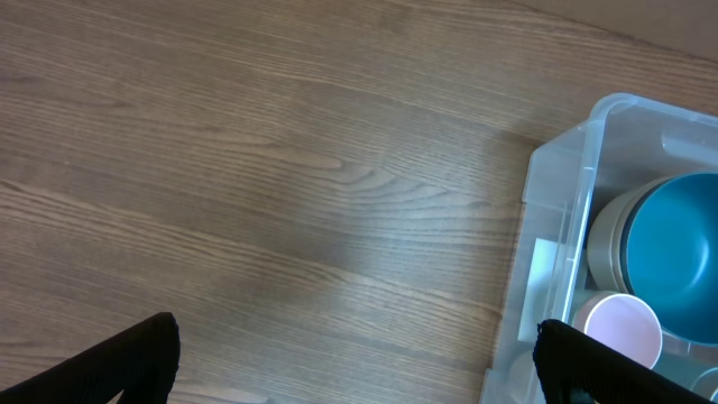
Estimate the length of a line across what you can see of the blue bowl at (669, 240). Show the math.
Real size ≈ 16.0 cm
Opposite edges: (669, 181), (669, 331)
Apparent size = 331 - 181 = 150 px
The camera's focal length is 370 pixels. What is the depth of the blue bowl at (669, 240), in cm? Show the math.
Depth = focal length * real size / apparent size = 370 * 16.0 / 150 = 39.5 cm
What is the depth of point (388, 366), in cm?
42.5
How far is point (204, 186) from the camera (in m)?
0.423
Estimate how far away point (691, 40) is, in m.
0.472
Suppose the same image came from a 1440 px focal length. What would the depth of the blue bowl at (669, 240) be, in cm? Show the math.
Depth = focal length * real size / apparent size = 1440 * 16.0 / 150 = 153.6 cm
